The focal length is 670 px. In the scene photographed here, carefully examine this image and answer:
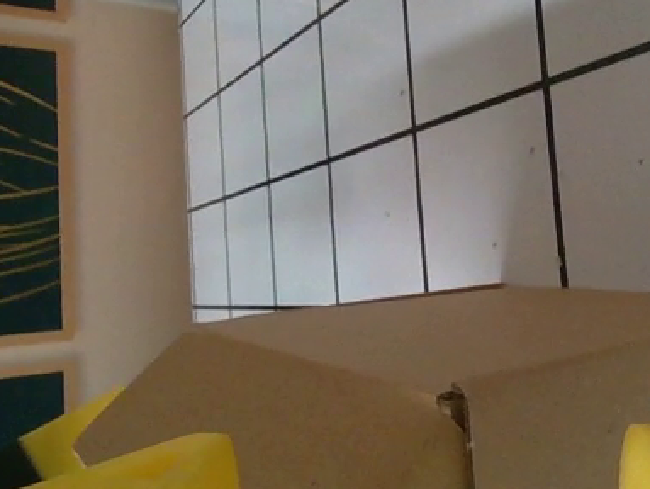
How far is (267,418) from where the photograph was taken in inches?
6.04

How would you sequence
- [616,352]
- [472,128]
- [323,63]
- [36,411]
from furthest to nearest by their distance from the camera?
1. [36,411]
2. [323,63]
3. [472,128]
4. [616,352]

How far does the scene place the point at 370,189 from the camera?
416 millimetres

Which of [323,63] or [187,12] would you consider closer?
[323,63]

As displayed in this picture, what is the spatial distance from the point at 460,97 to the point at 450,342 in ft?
0.668

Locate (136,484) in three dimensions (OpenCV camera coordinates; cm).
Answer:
(-2.1, 2.7, 7.9)

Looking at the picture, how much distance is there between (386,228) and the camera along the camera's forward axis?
40.2cm

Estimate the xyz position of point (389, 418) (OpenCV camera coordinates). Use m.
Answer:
(0.012, 0.032, 0.126)

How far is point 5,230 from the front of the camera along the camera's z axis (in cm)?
74.2

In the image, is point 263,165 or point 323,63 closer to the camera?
point 323,63

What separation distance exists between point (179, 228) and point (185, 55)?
0.204m

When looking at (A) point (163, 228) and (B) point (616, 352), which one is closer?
(B) point (616, 352)

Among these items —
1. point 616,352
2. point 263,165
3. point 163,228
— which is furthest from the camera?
point 163,228

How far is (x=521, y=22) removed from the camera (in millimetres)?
296

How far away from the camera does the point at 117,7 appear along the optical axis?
80.6cm

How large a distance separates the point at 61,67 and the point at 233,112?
27.7 centimetres

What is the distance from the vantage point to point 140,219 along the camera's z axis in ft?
2.619

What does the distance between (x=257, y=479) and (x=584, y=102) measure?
0.205m

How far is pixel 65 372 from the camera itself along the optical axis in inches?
29.76

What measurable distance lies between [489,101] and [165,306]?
0.568 meters

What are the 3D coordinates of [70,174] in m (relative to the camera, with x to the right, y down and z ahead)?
(-0.276, -0.078, 0.772)

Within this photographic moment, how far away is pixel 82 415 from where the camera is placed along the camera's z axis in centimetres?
28.4

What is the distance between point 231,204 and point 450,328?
0.457m
